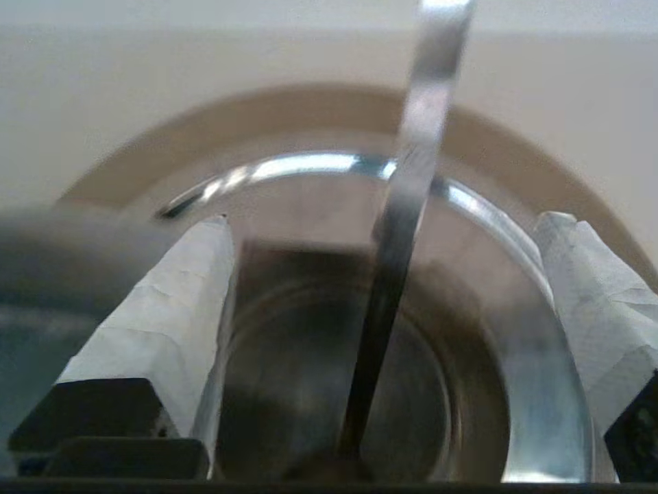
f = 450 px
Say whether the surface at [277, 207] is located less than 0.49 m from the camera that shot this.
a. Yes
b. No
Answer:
a
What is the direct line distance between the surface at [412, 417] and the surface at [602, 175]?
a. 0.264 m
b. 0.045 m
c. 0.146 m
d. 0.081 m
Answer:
c
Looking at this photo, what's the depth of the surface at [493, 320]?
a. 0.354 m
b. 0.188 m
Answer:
b
